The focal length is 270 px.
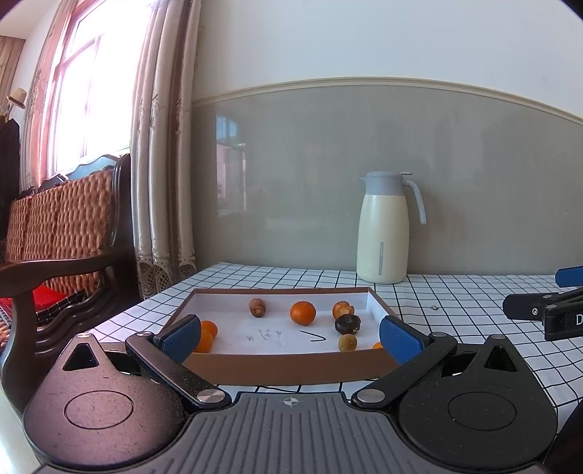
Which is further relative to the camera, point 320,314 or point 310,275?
point 310,275

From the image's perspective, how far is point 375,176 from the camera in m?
0.62

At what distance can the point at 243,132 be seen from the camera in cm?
78.9

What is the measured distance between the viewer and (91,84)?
3.473 ft

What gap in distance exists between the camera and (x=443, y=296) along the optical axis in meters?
0.54

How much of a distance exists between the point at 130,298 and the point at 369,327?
2.592 feet

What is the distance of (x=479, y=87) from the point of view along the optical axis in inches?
22.34

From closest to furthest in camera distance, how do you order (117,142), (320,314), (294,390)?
(294,390)
(320,314)
(117,142)

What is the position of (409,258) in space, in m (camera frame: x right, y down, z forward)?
(0.338, 0.020, 0.729)

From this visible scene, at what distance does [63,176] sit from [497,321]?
1767mm

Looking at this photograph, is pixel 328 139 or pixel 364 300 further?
pixel 328 139

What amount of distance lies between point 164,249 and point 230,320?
0.45m

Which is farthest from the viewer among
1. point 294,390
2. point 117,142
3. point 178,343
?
point 117,142

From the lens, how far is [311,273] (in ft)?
2.45

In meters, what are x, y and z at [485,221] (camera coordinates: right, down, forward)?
(0.567, -0.088, 0.648)

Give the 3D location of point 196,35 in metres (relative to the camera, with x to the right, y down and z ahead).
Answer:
(-0.334, -0.764, 0.693)

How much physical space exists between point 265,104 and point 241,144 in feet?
0.50

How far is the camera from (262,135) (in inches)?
30.55

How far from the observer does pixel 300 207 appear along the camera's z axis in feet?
2.58

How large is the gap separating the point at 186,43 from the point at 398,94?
71.1cm

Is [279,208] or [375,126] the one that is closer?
[375,126]

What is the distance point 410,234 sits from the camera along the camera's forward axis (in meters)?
0.72

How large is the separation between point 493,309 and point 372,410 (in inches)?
22.63
